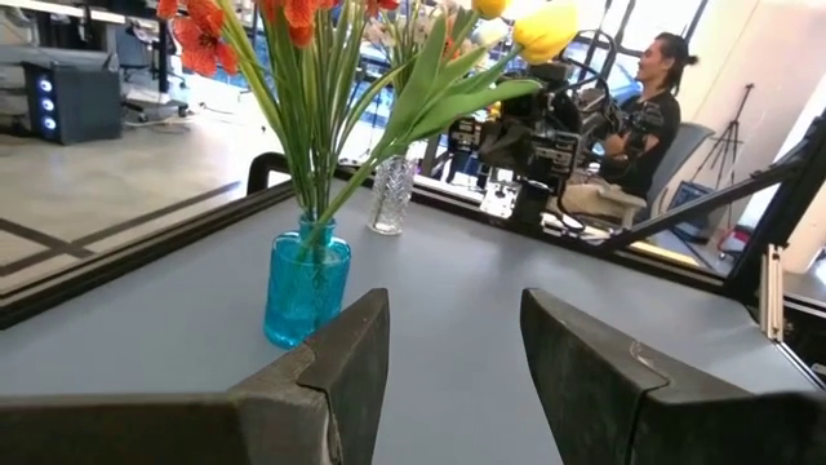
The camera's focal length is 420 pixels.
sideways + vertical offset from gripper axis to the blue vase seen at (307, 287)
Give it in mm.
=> 97 to the left / 95 down
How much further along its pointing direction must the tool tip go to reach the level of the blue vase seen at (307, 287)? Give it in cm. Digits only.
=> 20.0
